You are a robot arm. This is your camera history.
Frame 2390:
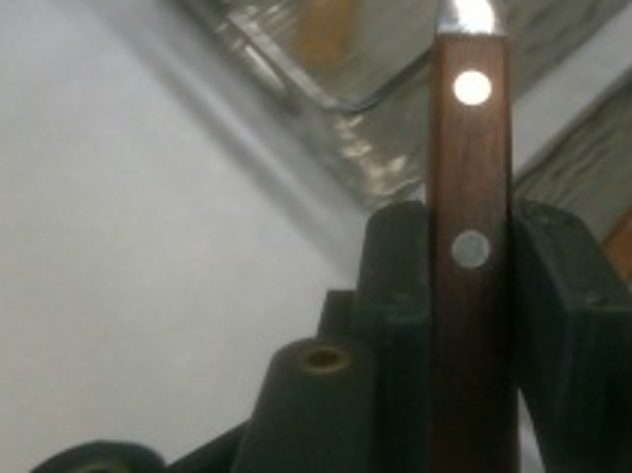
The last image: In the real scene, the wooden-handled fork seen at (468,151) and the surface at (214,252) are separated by 6.7 inches, point to point.
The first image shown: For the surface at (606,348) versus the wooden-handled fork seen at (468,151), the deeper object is the wooden-handled fork seen at (468,151).
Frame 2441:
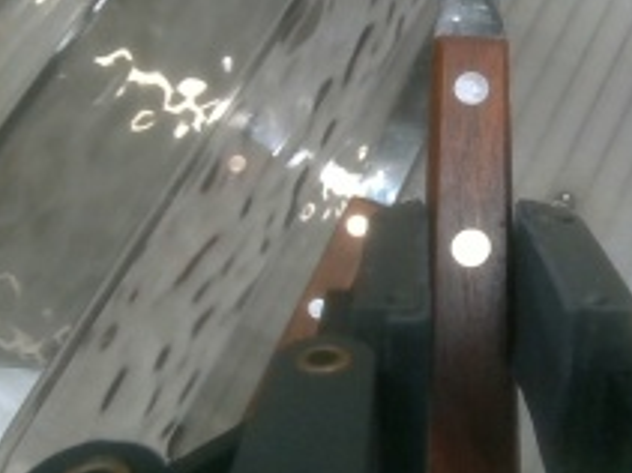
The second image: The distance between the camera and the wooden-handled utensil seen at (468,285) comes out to 3.3 inches.
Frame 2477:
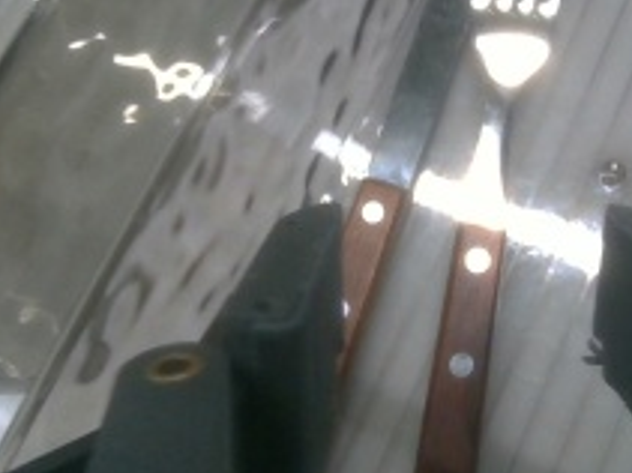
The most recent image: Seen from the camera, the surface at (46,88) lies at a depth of 5.8 inches.
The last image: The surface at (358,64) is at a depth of 7.8 inches.
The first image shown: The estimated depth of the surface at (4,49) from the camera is 11.6 inches.
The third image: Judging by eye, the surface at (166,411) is 2.6 inches from the camera.
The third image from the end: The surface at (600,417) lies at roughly 2.7 inches from the camera.
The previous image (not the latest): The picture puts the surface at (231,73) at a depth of 8.7 inches.
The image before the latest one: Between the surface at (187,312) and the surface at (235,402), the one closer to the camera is the surface at (187,312).
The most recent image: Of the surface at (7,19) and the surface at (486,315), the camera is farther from the surface at (7,19).
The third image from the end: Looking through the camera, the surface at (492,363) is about 3.3 inches away.
